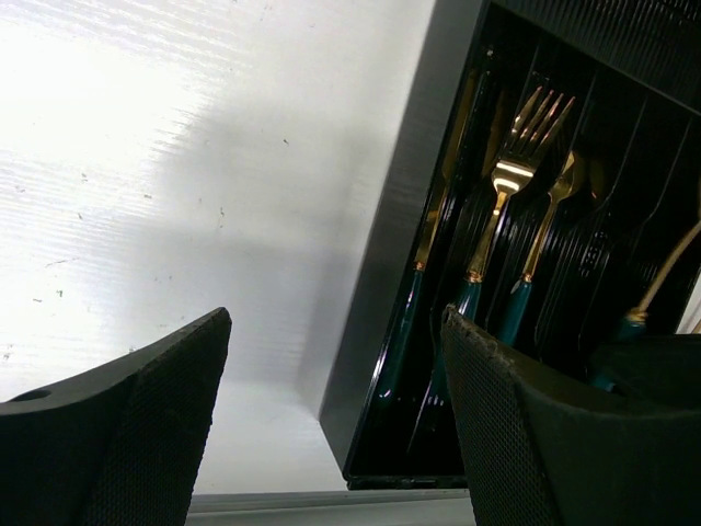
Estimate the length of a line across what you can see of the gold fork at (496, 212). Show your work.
True span ≈ 12.2 cm
Edge pixels: (456, 301), (553, 91)
Span in the image = √((553 - 456)² + (301 - 91)²) = 231 px
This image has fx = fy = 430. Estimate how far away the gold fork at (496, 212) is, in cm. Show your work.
Depth = focal length · true span / span in the image = 430 · 12.2 / 231 = 22.7 cm
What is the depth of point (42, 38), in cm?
17.7
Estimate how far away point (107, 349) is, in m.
0.216
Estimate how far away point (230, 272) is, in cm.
22.8
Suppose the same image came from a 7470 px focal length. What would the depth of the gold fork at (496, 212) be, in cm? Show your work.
Depth = focal length · true span / span in the image = 7470 · 12.2 / 231 = 394.5 cm
